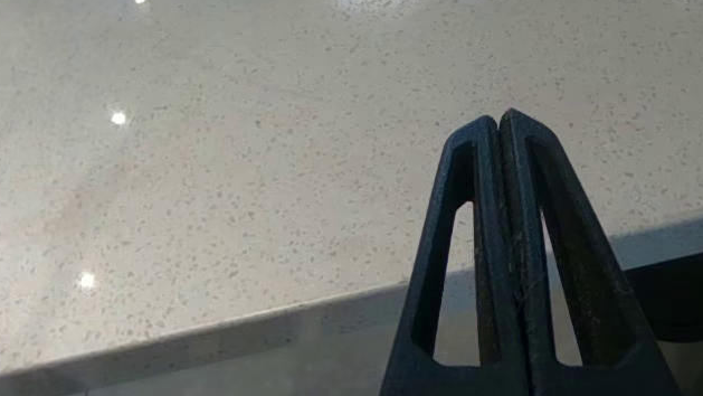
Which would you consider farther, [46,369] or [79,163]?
[79,163]

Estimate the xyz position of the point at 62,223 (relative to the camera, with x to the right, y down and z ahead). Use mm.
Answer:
(-167, 14, 435)

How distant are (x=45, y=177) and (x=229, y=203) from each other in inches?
5.10

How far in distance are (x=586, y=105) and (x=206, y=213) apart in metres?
0.228

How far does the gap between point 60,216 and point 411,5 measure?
10.41 inches

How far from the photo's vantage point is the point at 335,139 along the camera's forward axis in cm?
42.9

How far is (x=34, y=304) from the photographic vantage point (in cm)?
39.9

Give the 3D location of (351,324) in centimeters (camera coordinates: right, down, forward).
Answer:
(0.0, 6.5, 37.0)

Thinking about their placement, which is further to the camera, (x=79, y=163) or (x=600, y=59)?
(x=79, y=163)

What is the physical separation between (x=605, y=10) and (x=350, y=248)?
23.8 centimetres

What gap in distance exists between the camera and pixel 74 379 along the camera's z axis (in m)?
0.381

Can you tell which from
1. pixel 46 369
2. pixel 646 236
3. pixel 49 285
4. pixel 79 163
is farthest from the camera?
pixel 79 163

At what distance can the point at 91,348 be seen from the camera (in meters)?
0.373

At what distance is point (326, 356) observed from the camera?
1231mm

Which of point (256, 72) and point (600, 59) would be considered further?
point (256, 72)

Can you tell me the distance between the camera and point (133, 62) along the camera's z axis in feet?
1.706

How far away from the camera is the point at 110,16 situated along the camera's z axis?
0.563m

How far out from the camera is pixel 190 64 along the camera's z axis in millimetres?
505

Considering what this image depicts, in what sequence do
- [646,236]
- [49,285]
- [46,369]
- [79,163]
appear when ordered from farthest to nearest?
[79,163] > [49,285] > [46,369] > [646,236]

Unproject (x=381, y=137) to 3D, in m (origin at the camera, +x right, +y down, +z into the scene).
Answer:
(0.018, -0.036, 0.422)

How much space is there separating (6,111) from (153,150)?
0.131m

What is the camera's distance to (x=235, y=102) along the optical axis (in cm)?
47.0

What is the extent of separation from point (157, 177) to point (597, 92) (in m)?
0.269
